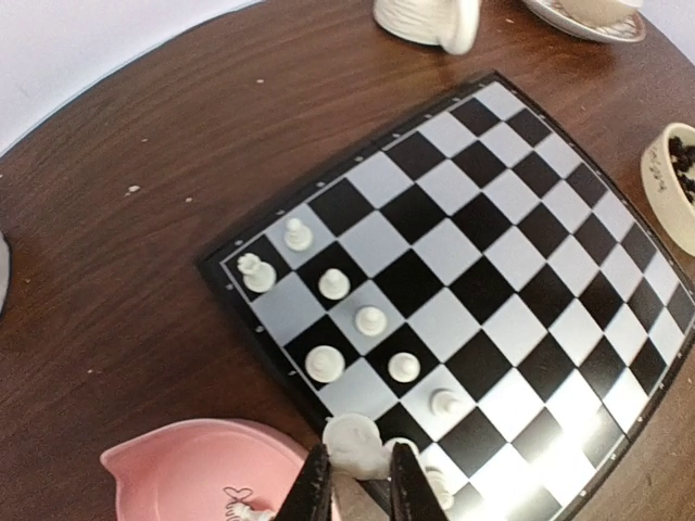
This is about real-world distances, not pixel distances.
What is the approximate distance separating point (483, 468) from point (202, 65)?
0.392 m

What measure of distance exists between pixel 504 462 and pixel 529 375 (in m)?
0.054

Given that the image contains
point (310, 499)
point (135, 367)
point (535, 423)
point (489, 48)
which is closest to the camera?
point (310, 499)

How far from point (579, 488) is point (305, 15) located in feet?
1.522

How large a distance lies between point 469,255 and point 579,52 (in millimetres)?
314

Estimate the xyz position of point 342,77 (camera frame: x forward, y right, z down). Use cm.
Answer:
(27.9, -1.3, -16.4)

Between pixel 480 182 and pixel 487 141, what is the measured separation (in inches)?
1.48

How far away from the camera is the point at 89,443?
0.616 feet

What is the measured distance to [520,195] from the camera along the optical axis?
22.9cm

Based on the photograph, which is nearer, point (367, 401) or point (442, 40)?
point (367, 401)

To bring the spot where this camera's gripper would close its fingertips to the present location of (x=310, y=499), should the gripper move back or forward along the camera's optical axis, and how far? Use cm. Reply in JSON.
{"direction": "back", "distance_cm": 2.8}

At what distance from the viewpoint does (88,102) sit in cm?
28.0

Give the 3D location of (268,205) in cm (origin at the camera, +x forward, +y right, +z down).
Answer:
(22.4, -5.6, -4.1)

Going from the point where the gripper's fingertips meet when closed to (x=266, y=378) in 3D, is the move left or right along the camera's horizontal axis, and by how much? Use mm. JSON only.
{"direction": "left", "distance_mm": 56}

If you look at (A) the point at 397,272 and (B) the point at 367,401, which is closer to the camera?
(B) the point at 367,401

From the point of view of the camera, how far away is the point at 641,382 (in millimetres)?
191

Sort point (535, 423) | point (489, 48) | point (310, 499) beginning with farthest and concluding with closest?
point (489, 48) → point (535, 423) → point (310, 499)

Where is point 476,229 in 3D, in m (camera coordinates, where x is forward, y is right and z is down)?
(0.220, 0.074, -0.026)

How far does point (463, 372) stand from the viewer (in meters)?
0.194

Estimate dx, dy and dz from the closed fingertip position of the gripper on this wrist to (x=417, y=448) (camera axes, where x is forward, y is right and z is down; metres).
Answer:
(0.088, 0.031, 0.044)

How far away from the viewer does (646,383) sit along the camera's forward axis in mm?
191

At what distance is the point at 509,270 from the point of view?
0.213m

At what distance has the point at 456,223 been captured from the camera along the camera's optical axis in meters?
0.221

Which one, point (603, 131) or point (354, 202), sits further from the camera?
point (603, 131)

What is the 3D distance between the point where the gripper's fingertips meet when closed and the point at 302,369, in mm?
105

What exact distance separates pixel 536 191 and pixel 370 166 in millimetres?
117

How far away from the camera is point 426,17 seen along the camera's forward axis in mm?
261
